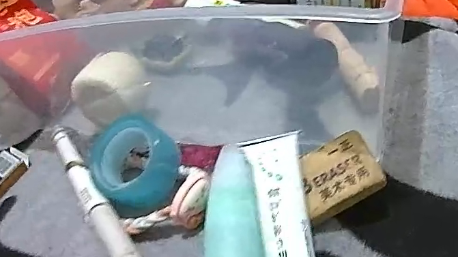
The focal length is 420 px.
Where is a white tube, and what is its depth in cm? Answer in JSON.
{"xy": [283, 207], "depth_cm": 14.4}
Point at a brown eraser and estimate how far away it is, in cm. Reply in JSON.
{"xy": [345, 176], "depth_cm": 15.1}
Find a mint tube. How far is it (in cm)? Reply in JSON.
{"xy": [232, 228], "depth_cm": 14.4}
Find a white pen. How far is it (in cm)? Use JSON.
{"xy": [102, 207], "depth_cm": 16.2}
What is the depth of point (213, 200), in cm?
15.4
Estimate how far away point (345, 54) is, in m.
0.138
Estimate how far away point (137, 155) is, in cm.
19.5
